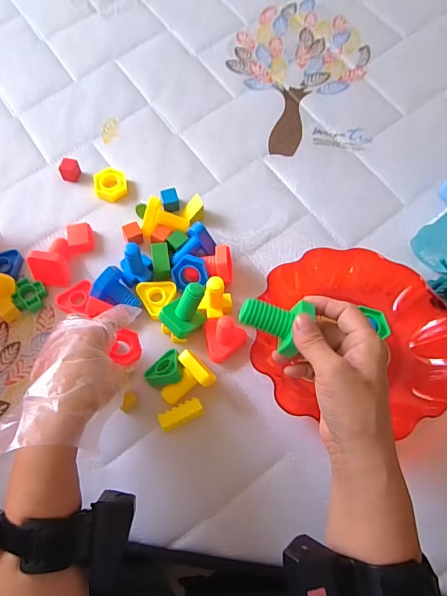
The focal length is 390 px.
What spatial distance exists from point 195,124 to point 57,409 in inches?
18.06

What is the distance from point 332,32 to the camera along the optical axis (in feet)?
2.194

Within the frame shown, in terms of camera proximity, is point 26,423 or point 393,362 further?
point 393,362

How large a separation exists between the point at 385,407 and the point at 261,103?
1.576ft

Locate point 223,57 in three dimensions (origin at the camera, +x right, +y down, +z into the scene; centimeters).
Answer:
(-0.7, -34.5, 63.6)

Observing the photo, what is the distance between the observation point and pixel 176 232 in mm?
484

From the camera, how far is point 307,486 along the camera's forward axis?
1.246 ft

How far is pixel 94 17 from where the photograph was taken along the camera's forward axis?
656 millimetres

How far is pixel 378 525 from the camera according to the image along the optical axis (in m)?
0.252

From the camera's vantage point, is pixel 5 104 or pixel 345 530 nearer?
pixel 345 530

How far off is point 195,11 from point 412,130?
1.230 ft

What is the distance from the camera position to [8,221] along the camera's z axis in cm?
48.9

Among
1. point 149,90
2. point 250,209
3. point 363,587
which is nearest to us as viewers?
point 363,587

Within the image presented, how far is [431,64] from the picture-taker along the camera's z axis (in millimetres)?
654

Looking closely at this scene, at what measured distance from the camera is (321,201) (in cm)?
54.3

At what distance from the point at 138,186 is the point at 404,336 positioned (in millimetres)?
374

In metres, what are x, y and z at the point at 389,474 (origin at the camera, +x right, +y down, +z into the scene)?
(0.109, 0.119, 0.258)

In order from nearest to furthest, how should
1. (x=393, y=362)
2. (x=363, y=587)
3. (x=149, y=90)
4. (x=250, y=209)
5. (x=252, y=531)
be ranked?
(x=363, y=587) → (x=252, y=531) → (x=393, y=362) → (x=250, y=209) → (x=149, y=90)

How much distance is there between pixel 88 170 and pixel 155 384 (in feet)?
1.044

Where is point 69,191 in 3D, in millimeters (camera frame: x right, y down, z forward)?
(-207, -138, 519)

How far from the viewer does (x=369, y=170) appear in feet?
1.886

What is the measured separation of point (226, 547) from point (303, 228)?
38.0cm

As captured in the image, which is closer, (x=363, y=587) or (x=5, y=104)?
(x=363, y=587)
